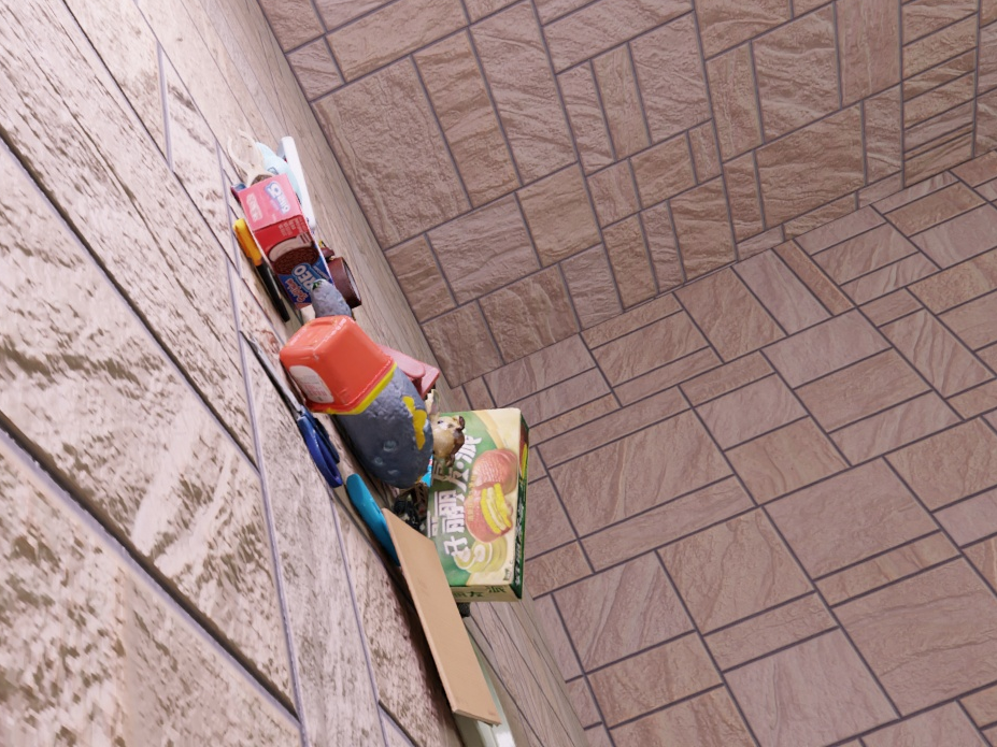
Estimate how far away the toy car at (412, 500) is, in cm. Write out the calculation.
Edges: (422, 477), (422, 519)
Physical size across the view ≈ 5.5 cm
Size in the image = 519 - 477 = 42 px
Focal length ≈ 990 px
Depth = focal length · physical size / size in the image = 990 · 5.5 / 42 = 129.6 cm
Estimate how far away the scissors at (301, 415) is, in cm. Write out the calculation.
Edges: (250, 337), (336, 489)
Physical size across the view ≈ 16.0 cm
Size in the image = √((336 - 250)² + (489 - 337)²) = 175 px
Depth = focal length · physical size / size in the image = 990 · 16.0 / 175 = 90.5 cm
